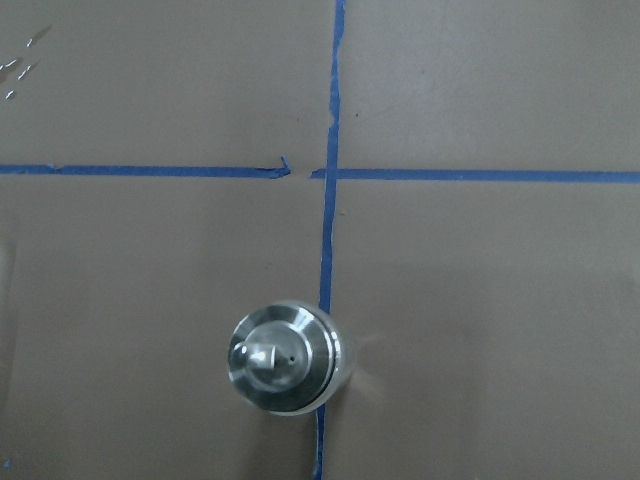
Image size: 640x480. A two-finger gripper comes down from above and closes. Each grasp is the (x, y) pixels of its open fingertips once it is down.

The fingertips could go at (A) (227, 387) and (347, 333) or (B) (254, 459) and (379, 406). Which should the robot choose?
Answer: A

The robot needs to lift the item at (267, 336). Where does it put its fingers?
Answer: [[275, 286], [297, 432]]

